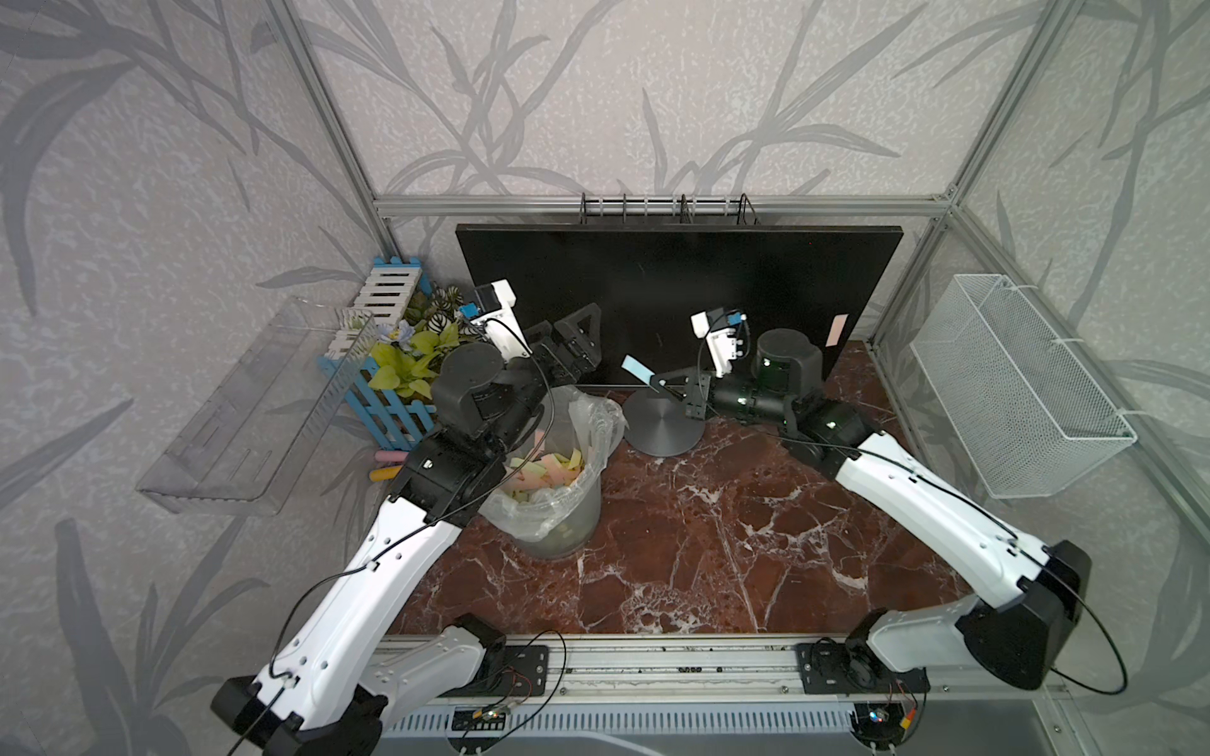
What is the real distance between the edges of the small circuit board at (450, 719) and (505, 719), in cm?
8.3
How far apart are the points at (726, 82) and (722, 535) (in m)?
0.828
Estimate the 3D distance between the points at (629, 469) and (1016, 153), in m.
0.929
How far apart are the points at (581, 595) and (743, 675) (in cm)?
29.7
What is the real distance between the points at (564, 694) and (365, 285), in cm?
85.6
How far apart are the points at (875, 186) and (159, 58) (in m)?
1.138
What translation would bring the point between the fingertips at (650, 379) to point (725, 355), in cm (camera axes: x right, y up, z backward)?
9.8, 3.2, 4.5
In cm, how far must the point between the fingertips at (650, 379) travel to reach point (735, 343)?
13.0
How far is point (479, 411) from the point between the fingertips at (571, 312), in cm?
21.4
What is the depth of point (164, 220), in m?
0.562
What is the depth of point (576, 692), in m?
0.744
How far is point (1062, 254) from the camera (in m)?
0.744
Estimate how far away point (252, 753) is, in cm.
68.8
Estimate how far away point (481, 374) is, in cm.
42.5
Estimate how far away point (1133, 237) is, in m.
0.639
